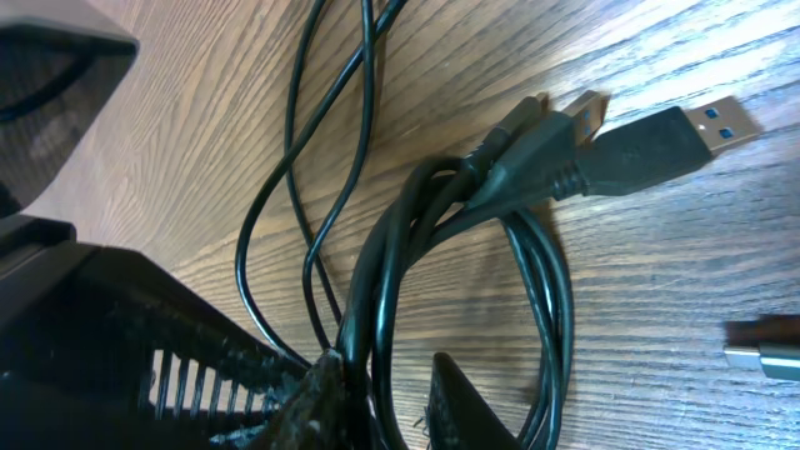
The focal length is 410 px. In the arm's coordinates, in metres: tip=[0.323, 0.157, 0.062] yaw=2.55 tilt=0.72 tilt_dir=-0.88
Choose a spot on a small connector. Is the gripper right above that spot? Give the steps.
Small connector: at (726, 129)
Going straight down, the gripper lands at: (395, 371)
Gap right in the image ~ 0.051 m
Gap up in the image ~ 0.056 m
Image right, in the arm's axes = (cos(yaw), sin(yaw)) = (cos(2.55), sin(2.55)) = (-0.830, 0.558)
Image up, in the arm's axes = (-sin(yaw), cos(yaw)) = (-0.558, -0.830)
Move = gap right * image right + gap up * image up = 0.051 * (-0.830, 0.558) + 0.056 * (-0.558, -0.830) = (-0.074, -0.018) m
Goal = tip + move = (0.323, 0.157) + (-0.074, -0.018) = (0.249, 0.139) m
Length of the move = sqrt((-0.074)**2 + (-0.018)**2) = 0.076 m
Lined up (within 0.02 m)? 0.076 >= 0.02, so no
